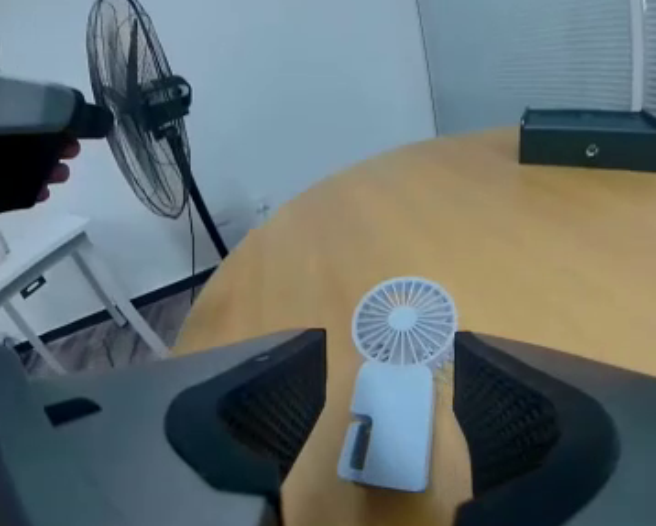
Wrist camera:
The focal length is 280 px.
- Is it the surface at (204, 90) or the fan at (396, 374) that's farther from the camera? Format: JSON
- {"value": "surface at (204, 90)"}
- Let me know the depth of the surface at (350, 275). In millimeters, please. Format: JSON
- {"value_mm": 317}
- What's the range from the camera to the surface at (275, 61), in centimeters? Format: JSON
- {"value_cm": 127.8}
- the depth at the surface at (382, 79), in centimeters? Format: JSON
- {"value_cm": 134.7}
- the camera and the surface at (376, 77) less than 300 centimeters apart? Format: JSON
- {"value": true}
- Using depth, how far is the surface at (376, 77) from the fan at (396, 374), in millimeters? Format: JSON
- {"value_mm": 1636}
